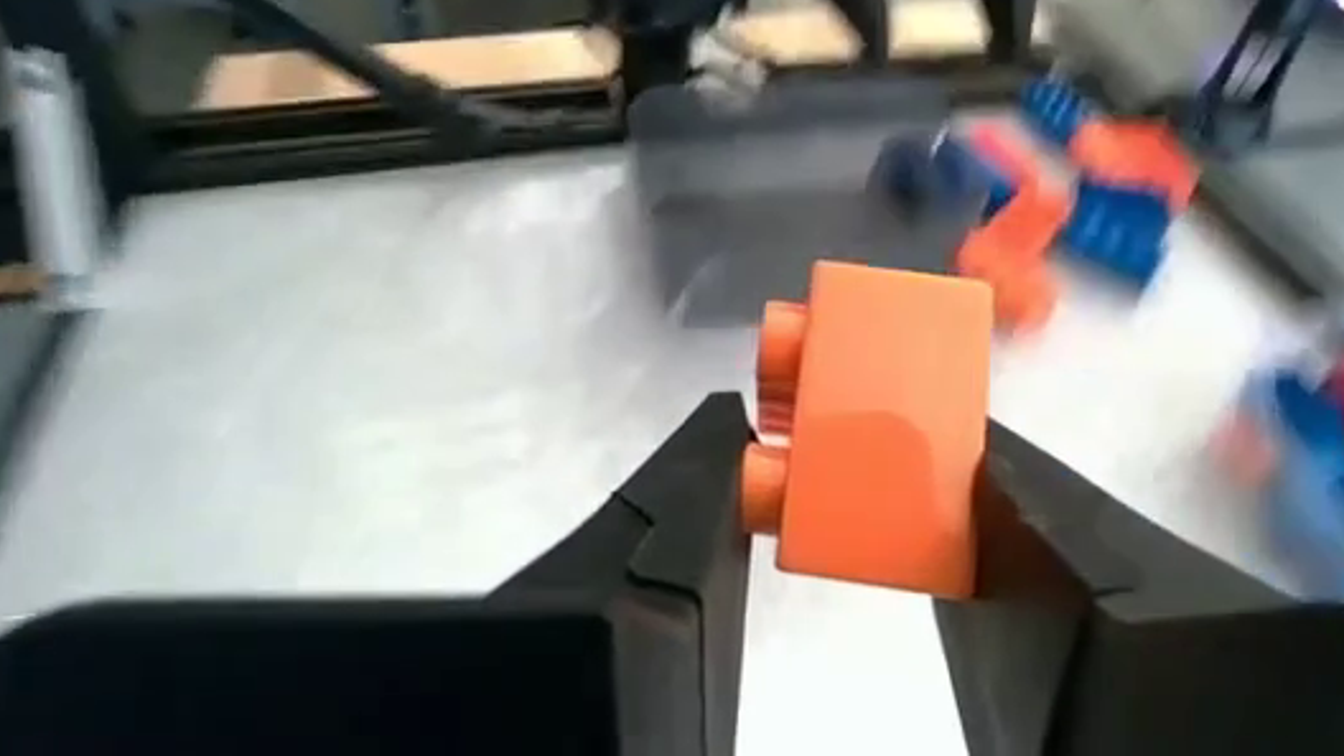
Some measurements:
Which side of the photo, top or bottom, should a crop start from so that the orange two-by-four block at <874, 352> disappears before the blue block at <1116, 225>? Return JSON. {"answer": "bottom"}
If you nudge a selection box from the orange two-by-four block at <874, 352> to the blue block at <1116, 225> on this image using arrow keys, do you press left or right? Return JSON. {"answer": "right"}
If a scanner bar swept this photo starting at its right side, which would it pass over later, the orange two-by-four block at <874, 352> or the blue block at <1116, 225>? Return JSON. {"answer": "the orange two-by-four block"}
